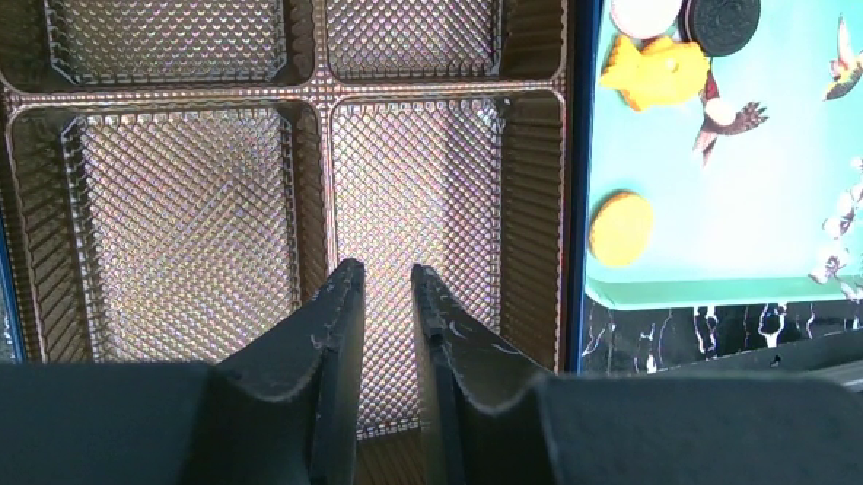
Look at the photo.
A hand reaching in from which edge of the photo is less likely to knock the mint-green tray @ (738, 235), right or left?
left

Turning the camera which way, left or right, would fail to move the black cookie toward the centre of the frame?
left

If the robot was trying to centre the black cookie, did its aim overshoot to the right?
no

